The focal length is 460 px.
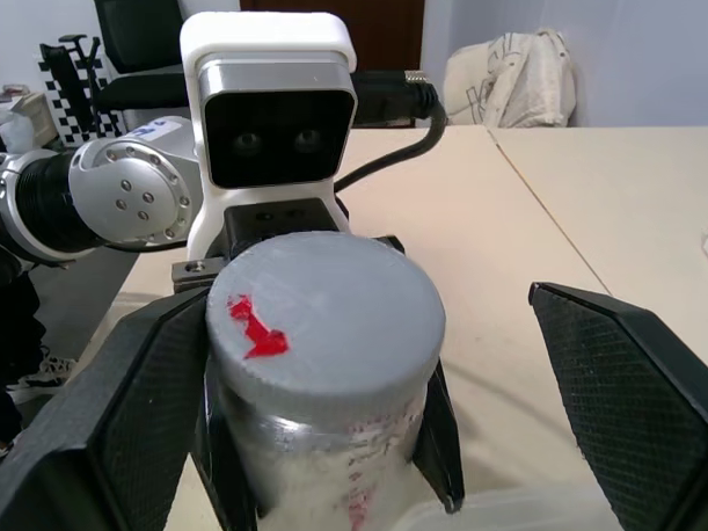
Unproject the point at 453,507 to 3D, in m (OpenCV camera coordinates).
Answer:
(0.023, 0.057, 0.107)

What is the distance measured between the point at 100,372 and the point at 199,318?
0.025m

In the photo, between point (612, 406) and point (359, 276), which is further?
point (359, 276)

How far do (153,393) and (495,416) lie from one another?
0.254 meters

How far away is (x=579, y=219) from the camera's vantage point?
0.471m

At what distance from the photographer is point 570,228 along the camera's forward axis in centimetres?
45.7

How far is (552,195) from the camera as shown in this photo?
1.680 feet

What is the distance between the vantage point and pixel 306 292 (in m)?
0.090

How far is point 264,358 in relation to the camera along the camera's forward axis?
7.8cm

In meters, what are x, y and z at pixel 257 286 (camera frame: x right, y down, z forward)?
(-0.019, 0.004, 0.091)

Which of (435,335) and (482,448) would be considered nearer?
(435,335)

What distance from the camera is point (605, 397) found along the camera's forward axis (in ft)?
0.249

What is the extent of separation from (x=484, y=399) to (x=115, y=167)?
24.9 cm

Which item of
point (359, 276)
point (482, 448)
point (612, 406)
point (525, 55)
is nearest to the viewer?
point (612, 406)

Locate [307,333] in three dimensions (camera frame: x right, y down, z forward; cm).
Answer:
(-0.9, 1.2, 8.3)

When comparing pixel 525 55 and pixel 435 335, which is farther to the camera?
pixel 525 55

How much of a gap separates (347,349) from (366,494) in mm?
39

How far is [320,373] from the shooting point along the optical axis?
0.077 metres

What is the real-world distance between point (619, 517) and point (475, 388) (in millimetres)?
232

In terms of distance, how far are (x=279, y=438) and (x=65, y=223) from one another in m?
0.209

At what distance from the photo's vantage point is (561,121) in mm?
1060

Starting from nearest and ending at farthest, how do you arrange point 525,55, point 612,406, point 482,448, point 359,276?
point 612,406 → point 359,276 → point 482,448 → point 525,55

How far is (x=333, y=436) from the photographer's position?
8.1cm
